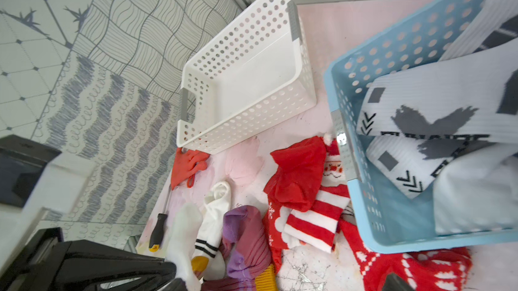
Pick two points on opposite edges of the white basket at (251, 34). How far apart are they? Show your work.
Actual span: about 22.4 cm
Edge pixels: (217, 34), (264, 130)
Span in pixels = sqrt((264 - 217)^2 + (130 - 34)^2) = 107 px
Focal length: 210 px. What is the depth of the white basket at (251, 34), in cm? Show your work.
Distance = focal length * actual span / span in pixels = 210 * 22.4 / 107 = 44.0 cm
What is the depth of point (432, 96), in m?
0.21
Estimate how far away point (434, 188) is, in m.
0.22
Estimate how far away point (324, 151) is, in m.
0.30
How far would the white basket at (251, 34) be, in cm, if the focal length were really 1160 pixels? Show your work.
Distance = focal length * actual span / span in pixels = 1160 * 22.4 / 107 = 242.8 cm
